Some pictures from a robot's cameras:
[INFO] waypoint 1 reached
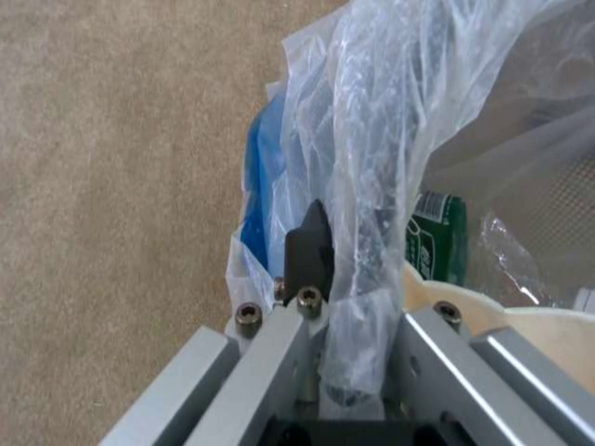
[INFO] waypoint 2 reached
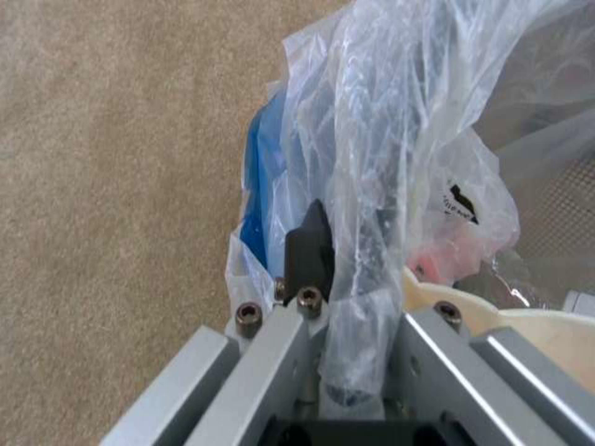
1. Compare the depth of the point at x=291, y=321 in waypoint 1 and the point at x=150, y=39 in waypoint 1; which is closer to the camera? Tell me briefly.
Pretty sure it's the point at x=291, y=321 in waypoint 1.
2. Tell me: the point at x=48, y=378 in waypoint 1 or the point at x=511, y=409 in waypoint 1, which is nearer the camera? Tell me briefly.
Pretty sure it's the point at x=511, y=409 in waypoint 1.
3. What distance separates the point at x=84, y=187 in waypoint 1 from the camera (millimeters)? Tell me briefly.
The depth is 433 millimeters.
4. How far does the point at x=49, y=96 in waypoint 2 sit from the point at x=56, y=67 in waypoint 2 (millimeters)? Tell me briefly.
approx 39 millimeters
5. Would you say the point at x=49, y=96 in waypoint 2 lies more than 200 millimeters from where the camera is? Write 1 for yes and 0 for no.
1
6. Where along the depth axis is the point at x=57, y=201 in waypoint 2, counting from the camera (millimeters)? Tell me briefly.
Approximately 365 millimeters.
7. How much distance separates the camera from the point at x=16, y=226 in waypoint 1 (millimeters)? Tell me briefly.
Depth: 405 millimeters.
